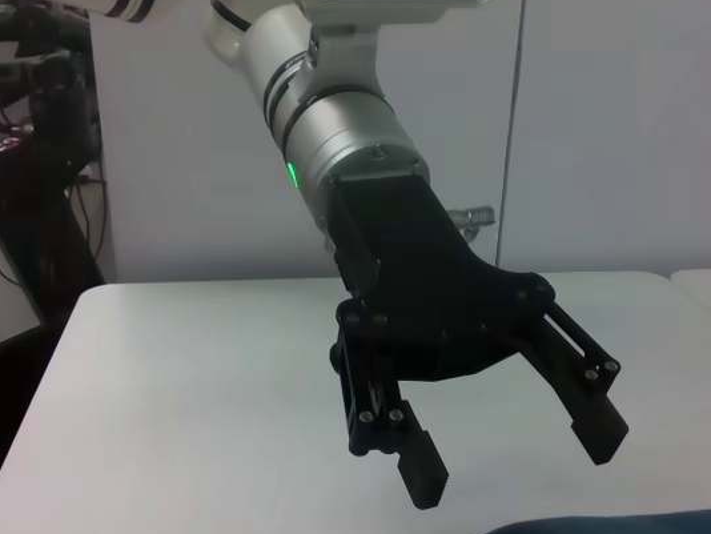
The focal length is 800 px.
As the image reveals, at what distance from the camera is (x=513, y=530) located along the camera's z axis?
0.47 meters

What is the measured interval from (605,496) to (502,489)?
0.210 ft

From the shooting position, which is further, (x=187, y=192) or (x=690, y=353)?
(x=187, y=192)

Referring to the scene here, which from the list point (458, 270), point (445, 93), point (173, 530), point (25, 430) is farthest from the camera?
point (445, 93)

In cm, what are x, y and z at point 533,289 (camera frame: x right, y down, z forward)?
(7.3, 0.9, 32.7)

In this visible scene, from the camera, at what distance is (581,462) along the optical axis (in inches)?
21.01

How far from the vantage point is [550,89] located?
810 millimetres

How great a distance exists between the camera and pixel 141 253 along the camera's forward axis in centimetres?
82.6

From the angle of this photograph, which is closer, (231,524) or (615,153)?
(231,524)

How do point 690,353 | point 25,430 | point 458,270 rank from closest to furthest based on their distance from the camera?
point 458,270
point 25,430
point 690,353

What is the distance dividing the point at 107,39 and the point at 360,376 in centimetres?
54.8

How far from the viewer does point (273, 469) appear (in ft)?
1.71

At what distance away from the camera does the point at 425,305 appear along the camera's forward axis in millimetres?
317

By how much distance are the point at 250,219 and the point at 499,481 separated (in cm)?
41.5

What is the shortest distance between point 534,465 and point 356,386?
0.27m

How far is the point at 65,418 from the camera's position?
57.3 centimetres

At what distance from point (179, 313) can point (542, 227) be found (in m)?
0.40

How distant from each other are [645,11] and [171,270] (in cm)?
53.5

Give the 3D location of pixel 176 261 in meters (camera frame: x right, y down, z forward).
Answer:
(-0.182, -0.005, 0.834)

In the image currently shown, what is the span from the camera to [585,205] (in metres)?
0.86

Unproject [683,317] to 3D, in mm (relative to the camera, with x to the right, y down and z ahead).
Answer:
(310, 48, 755)

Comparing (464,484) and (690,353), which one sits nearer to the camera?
(464,484)

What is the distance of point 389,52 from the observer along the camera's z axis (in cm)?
77.9
